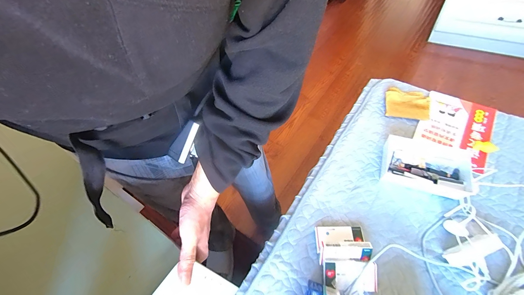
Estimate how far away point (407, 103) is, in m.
0.860
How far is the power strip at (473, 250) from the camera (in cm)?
57.2
